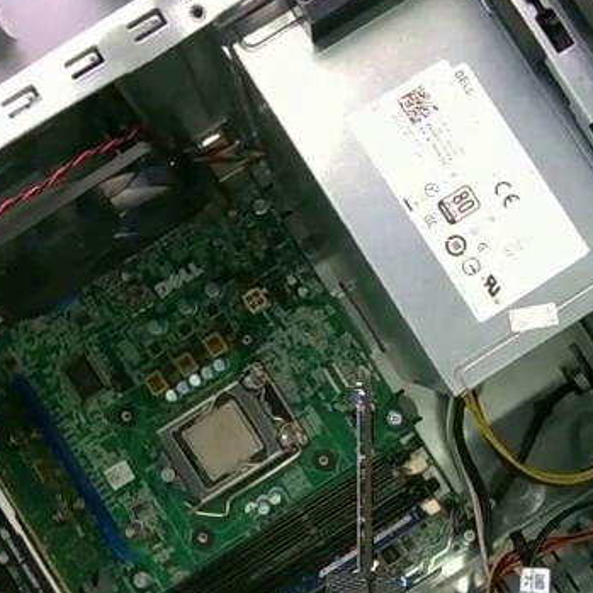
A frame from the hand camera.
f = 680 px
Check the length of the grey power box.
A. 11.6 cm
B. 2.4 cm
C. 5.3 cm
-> A
